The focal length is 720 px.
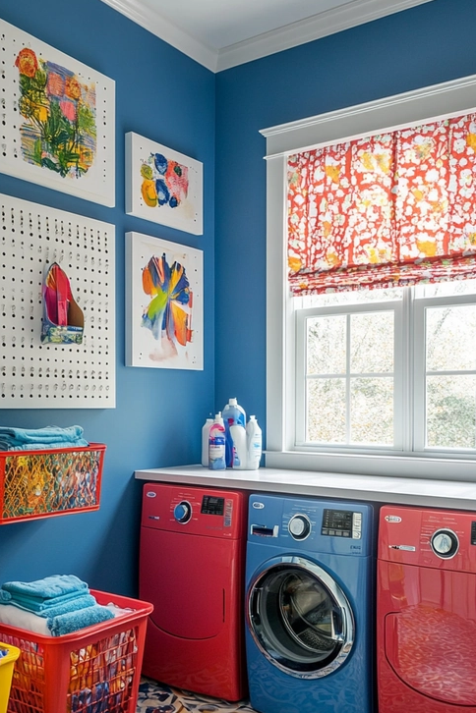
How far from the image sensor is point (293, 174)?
139 inches

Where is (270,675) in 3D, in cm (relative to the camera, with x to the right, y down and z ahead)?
(12, 119, 264)

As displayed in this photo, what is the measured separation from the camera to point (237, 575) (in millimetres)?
2764

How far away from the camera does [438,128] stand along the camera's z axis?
3129 mm

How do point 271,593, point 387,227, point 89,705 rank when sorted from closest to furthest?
point 89,705 → point 271,593 → point 387,227

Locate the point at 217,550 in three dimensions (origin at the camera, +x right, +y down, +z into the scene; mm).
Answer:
(-78, 760, 2788)

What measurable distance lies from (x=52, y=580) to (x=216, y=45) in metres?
2.71

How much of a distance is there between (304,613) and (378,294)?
1462 millimetres

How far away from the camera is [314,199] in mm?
3440

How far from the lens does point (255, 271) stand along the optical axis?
3620mm

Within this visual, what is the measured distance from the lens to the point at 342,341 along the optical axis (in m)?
3.44

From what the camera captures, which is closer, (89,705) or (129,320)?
(89,705)

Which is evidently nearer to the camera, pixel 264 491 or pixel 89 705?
pixel 89 705

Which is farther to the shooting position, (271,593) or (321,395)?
(321,395)

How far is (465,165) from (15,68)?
1.79 m

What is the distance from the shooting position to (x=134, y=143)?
10.5ft

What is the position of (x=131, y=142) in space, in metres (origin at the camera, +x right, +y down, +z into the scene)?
(-0.47, -0.92, 3.20)

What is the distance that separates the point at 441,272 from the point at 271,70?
1.36 metres

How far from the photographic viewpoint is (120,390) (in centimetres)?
310

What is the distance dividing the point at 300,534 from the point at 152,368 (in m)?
1.09

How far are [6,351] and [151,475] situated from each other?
35.4 inches

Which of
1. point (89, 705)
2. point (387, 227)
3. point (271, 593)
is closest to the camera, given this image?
point (89, 705)

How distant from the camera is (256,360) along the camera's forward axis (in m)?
3.59
